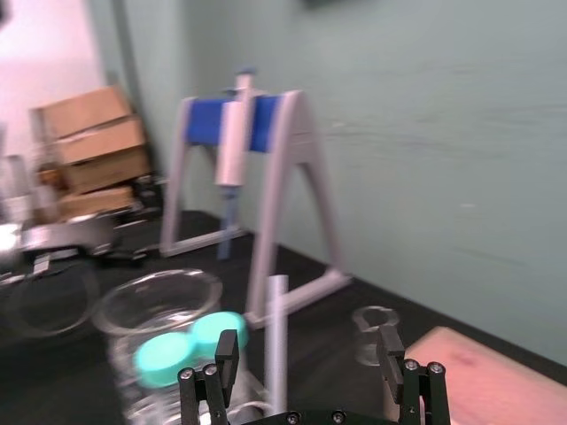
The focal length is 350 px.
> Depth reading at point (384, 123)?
73.0 cm
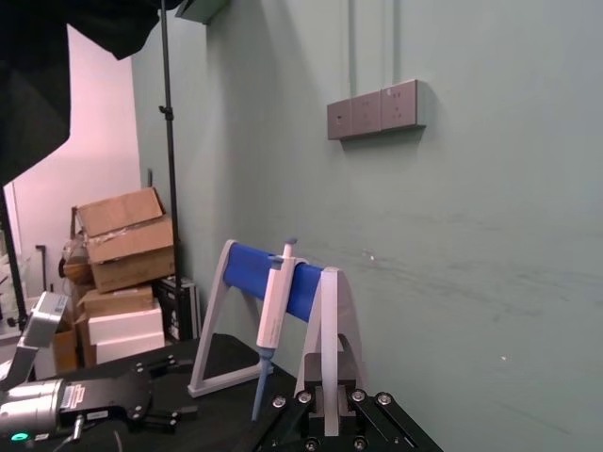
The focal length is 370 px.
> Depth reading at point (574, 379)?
57.7 cm
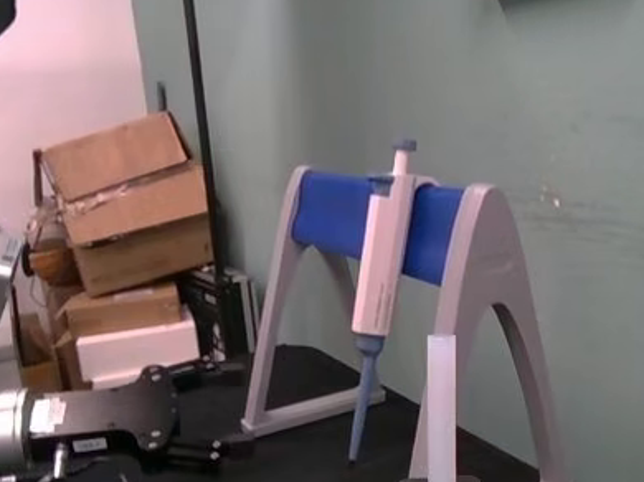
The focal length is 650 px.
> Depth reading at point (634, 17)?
70.0 cm
